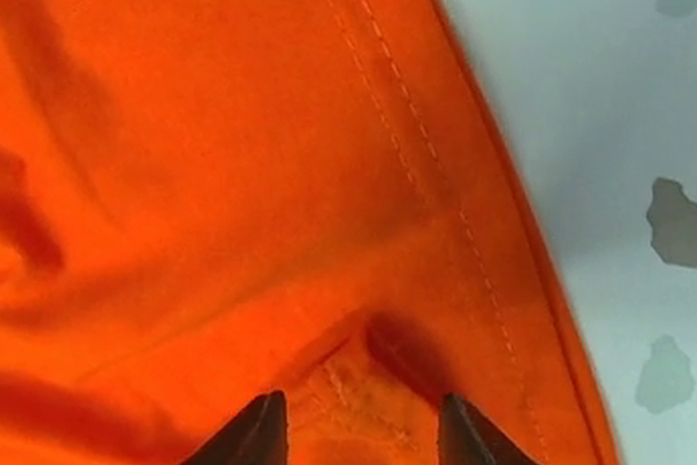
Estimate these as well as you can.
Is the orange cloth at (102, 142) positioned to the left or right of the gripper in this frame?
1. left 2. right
1

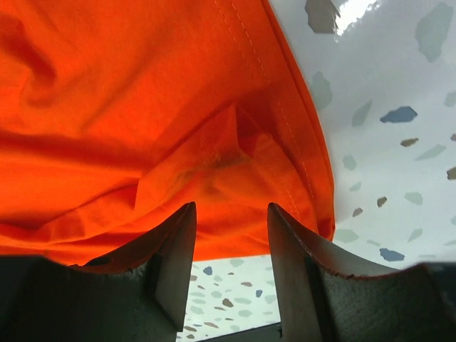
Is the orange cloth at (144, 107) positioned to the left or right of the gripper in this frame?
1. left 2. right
1

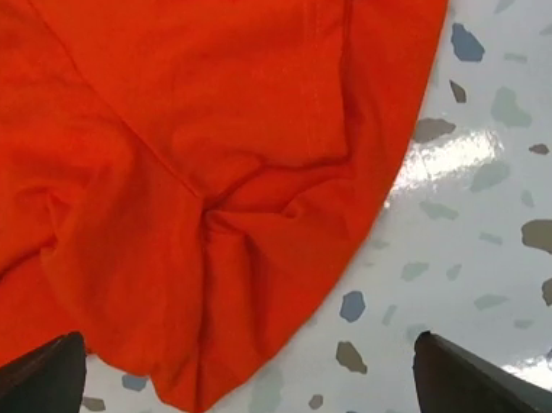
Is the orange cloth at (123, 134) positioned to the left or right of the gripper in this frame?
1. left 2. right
1

